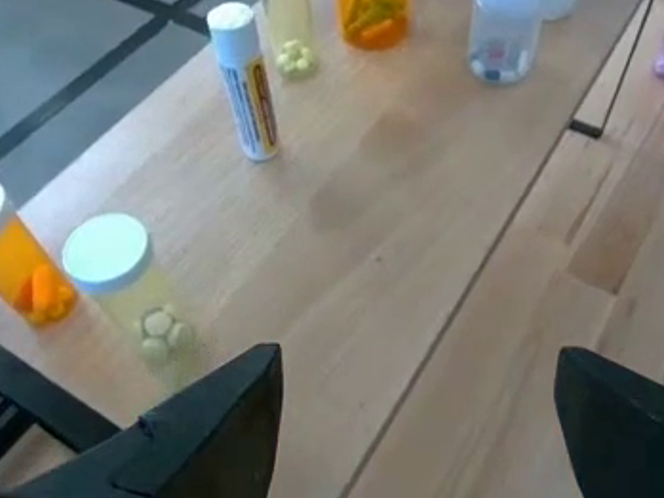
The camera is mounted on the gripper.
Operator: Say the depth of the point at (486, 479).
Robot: 34.3 cm
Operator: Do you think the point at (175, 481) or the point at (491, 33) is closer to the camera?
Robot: the point at (175, 481)
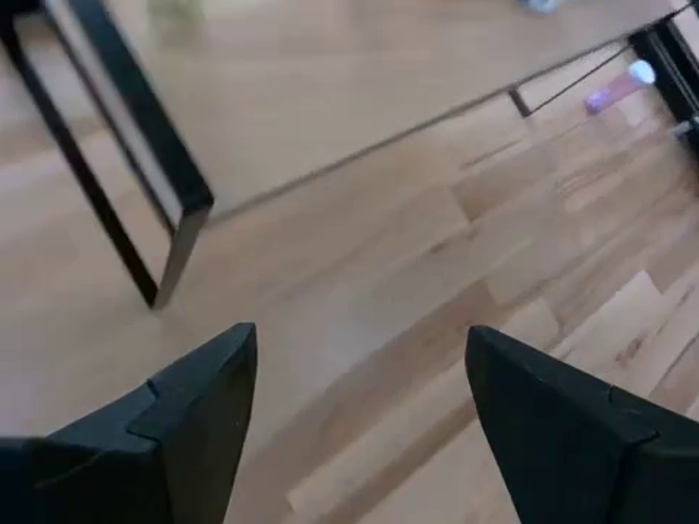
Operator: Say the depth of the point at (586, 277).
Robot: 46.4 cm
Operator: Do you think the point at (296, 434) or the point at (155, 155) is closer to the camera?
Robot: the point at (155, 155)
